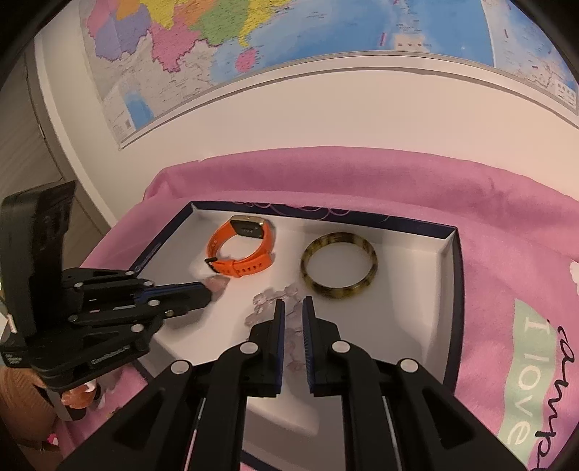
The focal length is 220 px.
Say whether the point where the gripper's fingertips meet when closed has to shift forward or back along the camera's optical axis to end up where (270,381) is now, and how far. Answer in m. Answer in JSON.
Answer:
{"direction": "back", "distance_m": 0.063}

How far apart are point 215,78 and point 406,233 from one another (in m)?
0.304

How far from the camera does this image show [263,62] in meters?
0.191

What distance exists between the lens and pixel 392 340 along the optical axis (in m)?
0.125

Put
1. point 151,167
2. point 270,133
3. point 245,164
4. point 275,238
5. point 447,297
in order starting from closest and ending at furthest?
point 447,297
point 275,238
point 270,133
point 245,164
point 151,167

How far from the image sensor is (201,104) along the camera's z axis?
0.880 ft

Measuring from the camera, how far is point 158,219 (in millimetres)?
335

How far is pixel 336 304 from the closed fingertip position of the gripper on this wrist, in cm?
4.0

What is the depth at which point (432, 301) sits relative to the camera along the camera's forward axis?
13.3cm

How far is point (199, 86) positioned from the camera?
0.794ft

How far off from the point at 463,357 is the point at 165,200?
498 millimetres

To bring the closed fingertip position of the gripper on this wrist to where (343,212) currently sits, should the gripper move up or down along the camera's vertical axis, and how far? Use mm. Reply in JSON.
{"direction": "up", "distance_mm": 68}

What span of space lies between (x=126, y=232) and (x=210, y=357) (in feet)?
1.131

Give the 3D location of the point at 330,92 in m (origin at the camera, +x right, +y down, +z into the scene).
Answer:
(0.043, -0.173, 0.196)

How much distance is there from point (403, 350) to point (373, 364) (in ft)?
0.237

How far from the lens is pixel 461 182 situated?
175 millimetres

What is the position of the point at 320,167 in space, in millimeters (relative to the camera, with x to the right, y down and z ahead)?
(36, -99, 250)

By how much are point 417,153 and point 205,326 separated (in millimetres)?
271

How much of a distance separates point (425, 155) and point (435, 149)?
0.014 m

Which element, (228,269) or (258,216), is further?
(258,216)

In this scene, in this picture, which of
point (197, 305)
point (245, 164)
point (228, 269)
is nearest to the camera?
point (197, 305)

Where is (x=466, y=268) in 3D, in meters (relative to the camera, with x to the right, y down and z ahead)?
(0.142, 0.015, 0.137)

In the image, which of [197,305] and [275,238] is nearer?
[197,305]

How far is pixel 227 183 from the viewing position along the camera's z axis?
1.101 ft

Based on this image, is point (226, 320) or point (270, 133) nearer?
point (226, 320)

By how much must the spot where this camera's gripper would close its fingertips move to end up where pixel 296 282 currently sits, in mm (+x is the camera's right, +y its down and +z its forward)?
(4, -11, 48)

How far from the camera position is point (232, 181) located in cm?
32.8
